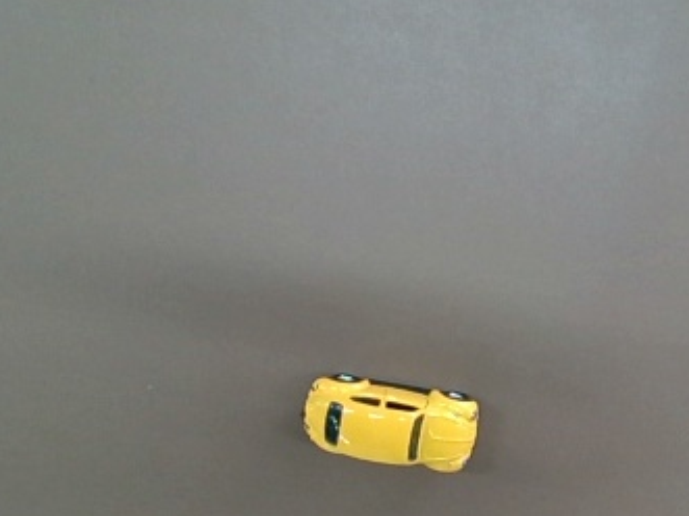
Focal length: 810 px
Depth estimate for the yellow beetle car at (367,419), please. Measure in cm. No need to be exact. 47
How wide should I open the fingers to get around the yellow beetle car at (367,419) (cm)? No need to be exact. 5
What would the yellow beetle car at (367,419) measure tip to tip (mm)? 104
